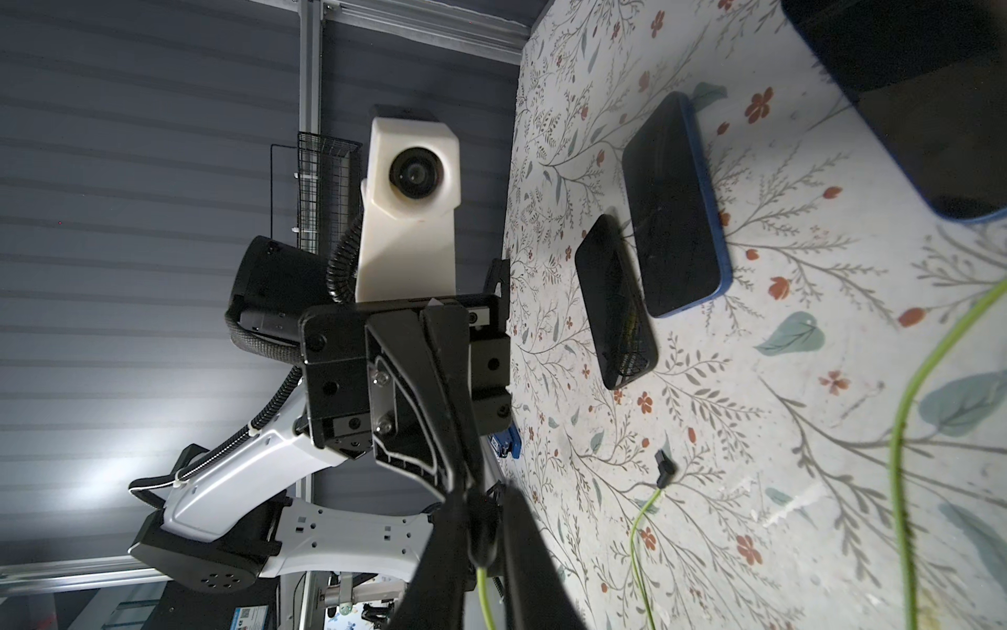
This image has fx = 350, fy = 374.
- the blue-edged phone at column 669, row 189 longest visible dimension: 146 mm
